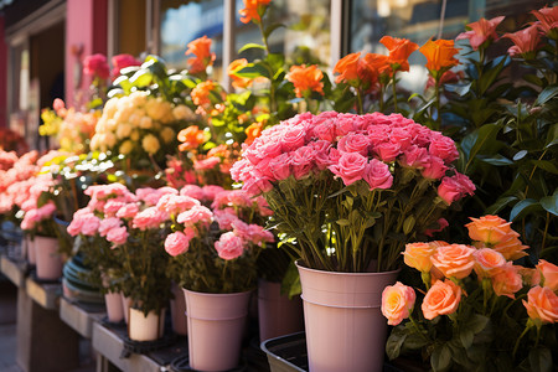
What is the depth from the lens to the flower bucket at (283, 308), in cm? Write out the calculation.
Edge pixels: (262, 280), (262, 342)
True size across the line of sight ≈ 15.3 cm
Apparent size = 342 - 280 = 62 px
Focal length ≈ 530 px
Distance from the camera = focal length · true size / apparent size = 530 · 15.3 / 62 = 130.8 cm
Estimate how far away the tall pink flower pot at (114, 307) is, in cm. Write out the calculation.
Edge pixels: (113, 292), (116, 323)
True size across the line of sight ≈ 9.4 cm
Apparent size = √((116 - 113)² + (323 - 292)²) = 31 px
Distance from the camera = focal length · true size / apparent size = 530 · 9.4 / 31 = 160.7 cm
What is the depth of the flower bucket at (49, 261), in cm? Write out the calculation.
Edge pixels: (47, 237), (49, 280)
True size across the line of sight ≈ 18.1 cm
Apparent size = √((49 - 47)² + (280 - 237)²) = 43 px
Distance from the camera = focal length · true size / apparent size = 530 · 18.1 / 43 = 223.1 cm
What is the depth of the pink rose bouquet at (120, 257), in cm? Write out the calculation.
Edge pixels: (146, 188), (146, 314)
True size across the line of sight ≈ 34.1 cm
Apparent size = 314 - 188 = 126 px
Distance from the camera = focal length · true size / apparent size = 530 · 34.1 / 126 = 143.4 cm
